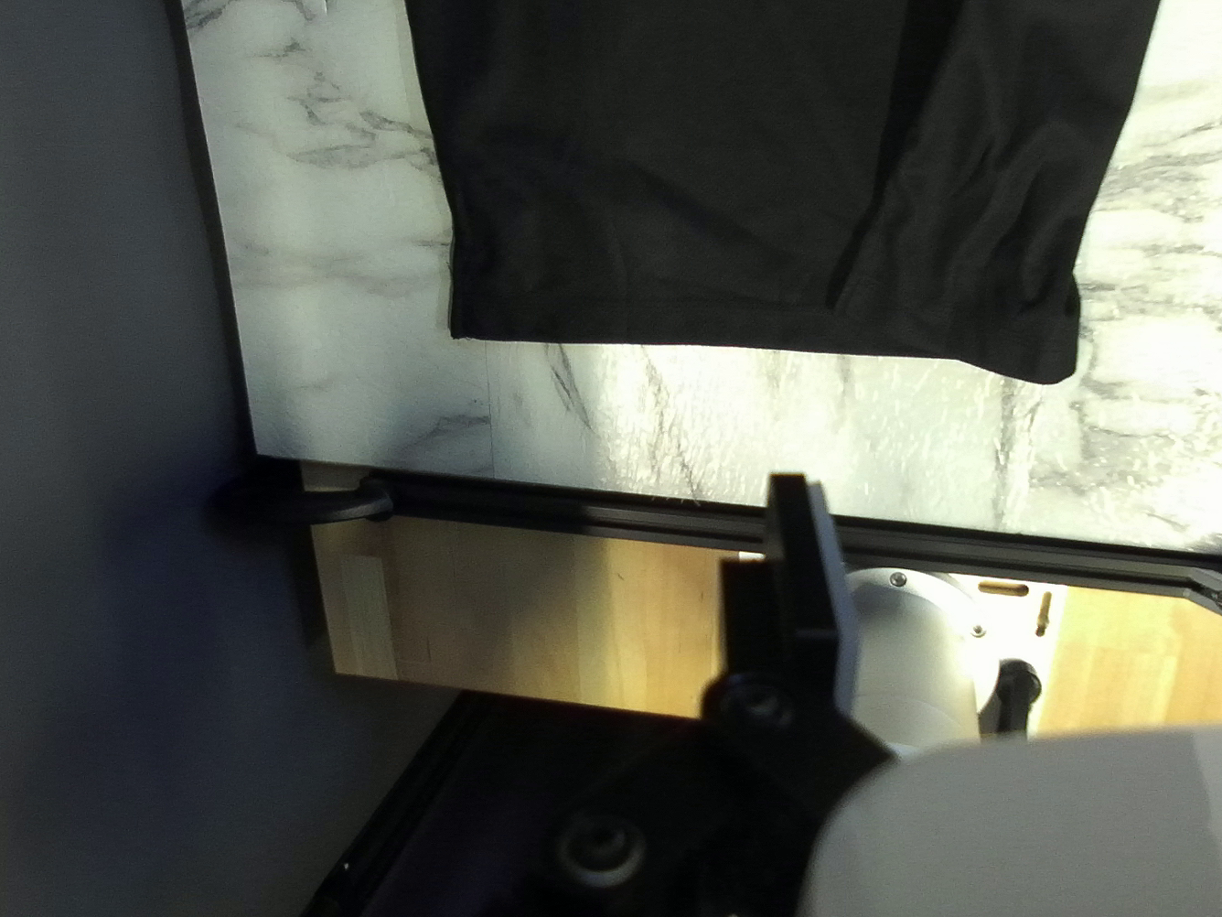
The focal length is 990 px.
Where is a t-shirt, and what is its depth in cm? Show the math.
Position in the image: (755, 173)
Edges: (446, 191), (1097, 191)
Size in pixels = 1097 - 446 = 651 px
Real size: about 32.8 cm
Depth = focal length * real size / size in pixels = 990 * 32.8 / 651 = 49.9 cm
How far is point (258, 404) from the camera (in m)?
0.613
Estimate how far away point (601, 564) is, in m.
0.623
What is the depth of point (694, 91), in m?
0.486
